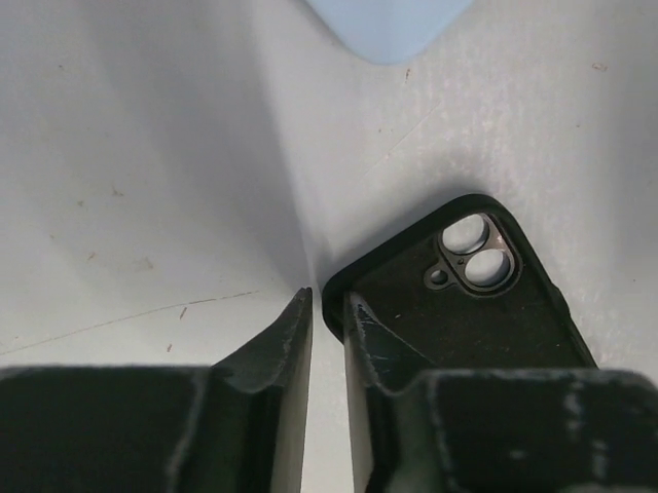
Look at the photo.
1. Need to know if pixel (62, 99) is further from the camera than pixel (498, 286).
no
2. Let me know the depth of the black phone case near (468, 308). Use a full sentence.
The black phone case near (468, 308) is at a depth of 15.6 centimetres.
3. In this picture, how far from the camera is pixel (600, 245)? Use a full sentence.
Relative to the camera, pixel (600, 245) sits at a depth of 14.8 centimetres.
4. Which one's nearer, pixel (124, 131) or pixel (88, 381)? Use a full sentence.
Between pixel (124, 131) and pixel (88, 381), the lens is nearest to pixel (88, 381).
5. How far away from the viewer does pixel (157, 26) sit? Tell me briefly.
From the lens, pixel (157, 26) is about 10.7 centimetres away.
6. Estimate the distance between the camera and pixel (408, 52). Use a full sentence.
From the look of it, pixel (408, 52) is 10.9 centimetres from the camera.
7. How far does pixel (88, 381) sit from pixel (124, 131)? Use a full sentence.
The segment joining pixel (124, 131) and pixel (88, 381) has a length of 10.6 centimetres.
